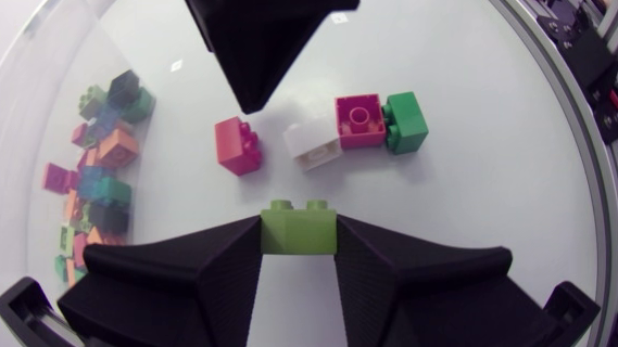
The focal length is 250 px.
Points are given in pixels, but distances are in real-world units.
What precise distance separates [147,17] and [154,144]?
317 millimetres

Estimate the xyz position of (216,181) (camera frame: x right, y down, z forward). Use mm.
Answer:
(-74, 7, 188)

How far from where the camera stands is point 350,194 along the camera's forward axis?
168 mm

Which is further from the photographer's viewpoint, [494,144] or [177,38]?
[177,38]

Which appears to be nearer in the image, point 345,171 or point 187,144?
point 345,171

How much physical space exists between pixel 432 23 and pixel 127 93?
0.323 m

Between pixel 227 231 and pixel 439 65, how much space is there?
0.216 meters

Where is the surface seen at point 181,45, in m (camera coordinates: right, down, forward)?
(-0.164, -0.164, 0.256)

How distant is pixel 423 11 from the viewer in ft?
0.684

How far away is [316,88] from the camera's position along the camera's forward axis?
0.198 meters

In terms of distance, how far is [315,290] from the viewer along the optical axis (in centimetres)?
15.3

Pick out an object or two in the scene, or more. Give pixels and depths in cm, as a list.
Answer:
- lime-green two-stud duplo brick (299,227): 9.9 cm

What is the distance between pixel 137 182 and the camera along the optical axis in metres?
0.202

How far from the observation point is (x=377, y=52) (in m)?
0.200

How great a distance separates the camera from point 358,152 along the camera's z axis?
0.176 metres

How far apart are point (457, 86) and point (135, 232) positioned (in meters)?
0.324

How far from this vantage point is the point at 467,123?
167mm

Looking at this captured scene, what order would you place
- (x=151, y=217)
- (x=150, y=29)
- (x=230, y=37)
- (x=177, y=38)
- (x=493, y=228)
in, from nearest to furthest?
(x=230, y=37), (x=493, y=228), (x=151, y=217), (x=177, y=38), (x=150, y=29)
